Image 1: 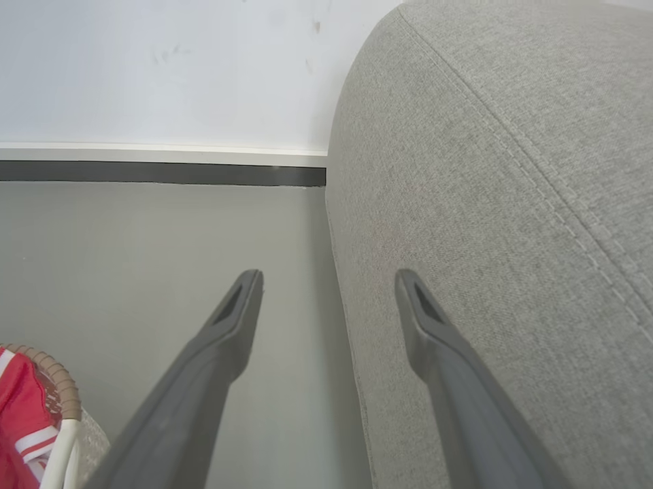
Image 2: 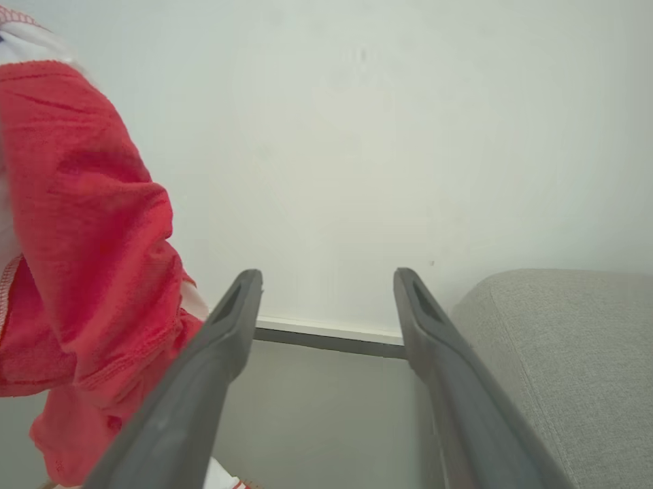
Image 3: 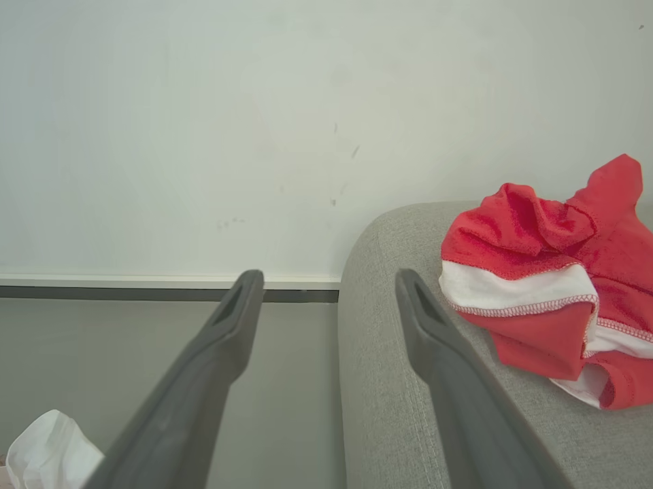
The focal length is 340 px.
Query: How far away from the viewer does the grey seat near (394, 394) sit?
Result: 26.2 centimetres.
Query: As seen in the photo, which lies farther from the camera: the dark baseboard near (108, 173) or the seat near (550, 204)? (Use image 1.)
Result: The dark baseboard.
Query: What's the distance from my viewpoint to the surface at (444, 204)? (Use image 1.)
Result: 16.6 centimetres.
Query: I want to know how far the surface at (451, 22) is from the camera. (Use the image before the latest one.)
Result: 47.7 centimetres.
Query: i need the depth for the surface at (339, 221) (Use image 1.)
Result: 32.6 centimetres.
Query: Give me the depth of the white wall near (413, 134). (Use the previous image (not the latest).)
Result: 54.5 centimetres.
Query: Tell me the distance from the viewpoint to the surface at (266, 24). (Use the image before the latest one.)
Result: 52.8 centimetres.
